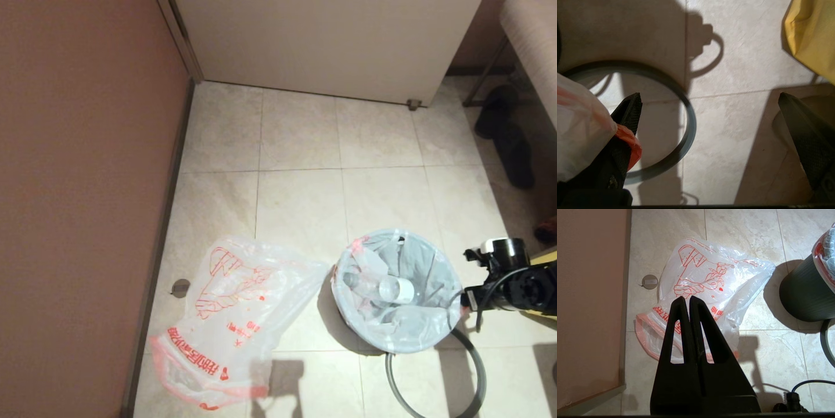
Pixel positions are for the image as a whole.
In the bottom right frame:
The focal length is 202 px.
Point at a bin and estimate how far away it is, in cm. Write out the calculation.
Location: (805, 294)
Opposite edges: (790, 272), (830, 318)
Apparent span = sqrt((830 - 790)^2 + (318 - 272)^2) = 61 px
Physical span: about 18.7 cm
Depth = focal length * physical span / apparent span = 202 * 18.7 / 61 = 61.9 cm
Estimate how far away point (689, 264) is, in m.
0.652
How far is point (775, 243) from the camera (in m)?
0.803
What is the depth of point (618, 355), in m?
0.586
